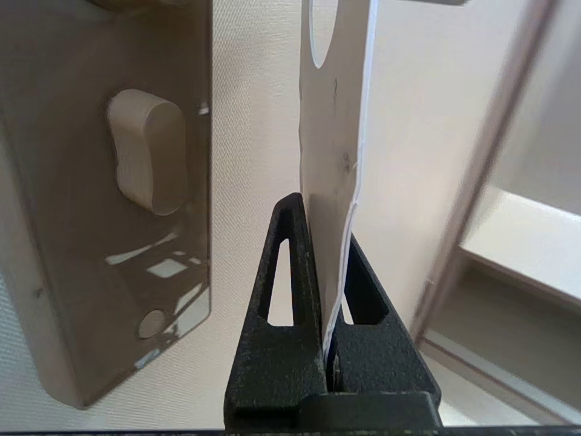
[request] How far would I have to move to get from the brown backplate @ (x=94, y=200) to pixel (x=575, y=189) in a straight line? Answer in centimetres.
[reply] 154.3
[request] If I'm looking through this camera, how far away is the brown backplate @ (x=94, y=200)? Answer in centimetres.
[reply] 11.4
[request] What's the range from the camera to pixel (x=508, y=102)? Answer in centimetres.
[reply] 88.9
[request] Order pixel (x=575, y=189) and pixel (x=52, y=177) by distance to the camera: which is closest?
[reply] pixel (x=52, y=177)
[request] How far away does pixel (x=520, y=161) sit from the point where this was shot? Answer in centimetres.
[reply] 137.2
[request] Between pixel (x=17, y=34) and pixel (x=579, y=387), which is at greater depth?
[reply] pixel (x=579, y=387)
